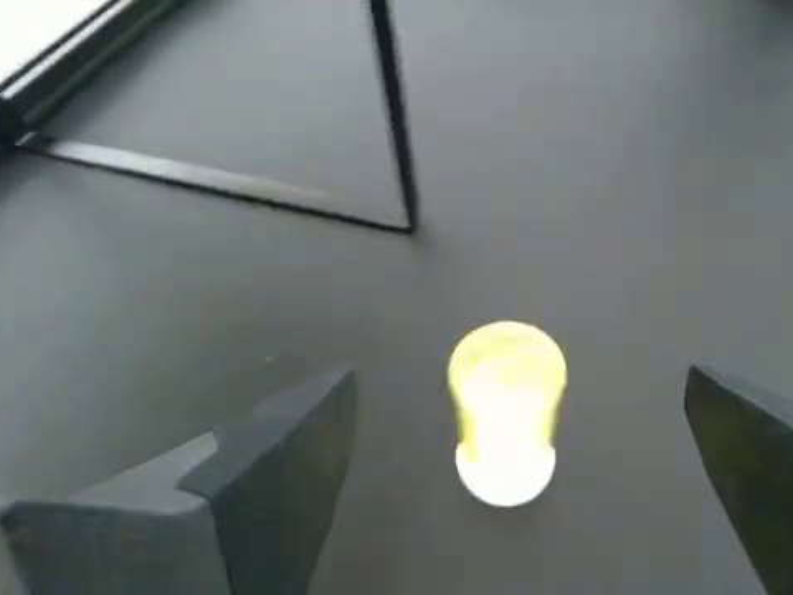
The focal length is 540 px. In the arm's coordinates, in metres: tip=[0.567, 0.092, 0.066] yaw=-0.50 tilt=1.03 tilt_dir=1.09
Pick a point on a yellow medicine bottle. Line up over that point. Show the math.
Yellow medicine bottle: at (504, 384)
Going straight down, the gripper lands at: (517, 396)
Gap right in the image ~ -0.002 m
Gap up in the image ~ 0.002 m
Image right, in the arm's axes = (cos(yaw), sin(yaw)) = (cos(-0.50), sin(-0.50)) = (0.878, -0.479)
Image up, in the arm's axes = (-sin(yaw), cos(yaw)) = (0.479, 0.878)
Move = gap right * image right + gap up * image up = -0.002 * (0.878, -0.479) + 0.002 * (0.479, 0.878) = (-0.001, 0.003) m
Target = tip + move = (0.567, 0.092) + (-0.001, 0.003) = (0.566, 0.095) m
Distance to move = sqrt((-0.001)**2 + 0.003**2) = 0.003 m
Lined up before the move (within 0.02 m)? 0.003 < 0.02, so yes
